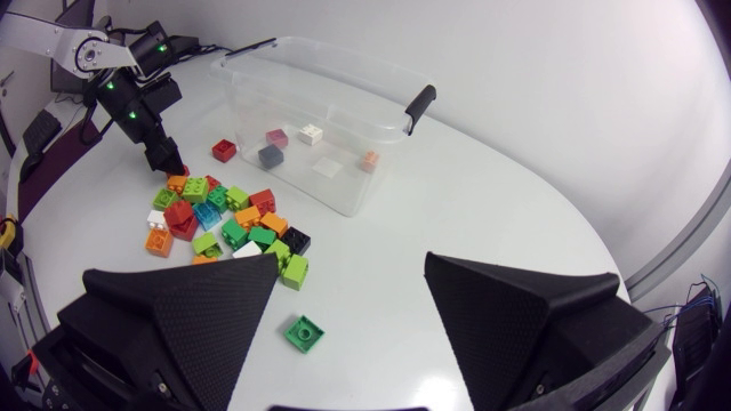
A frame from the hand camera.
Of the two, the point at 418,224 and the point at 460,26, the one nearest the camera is the point at 418,224.
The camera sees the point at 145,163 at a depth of 15 inches.
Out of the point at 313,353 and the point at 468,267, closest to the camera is the point at 468,267.
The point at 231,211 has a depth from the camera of 14 inches.
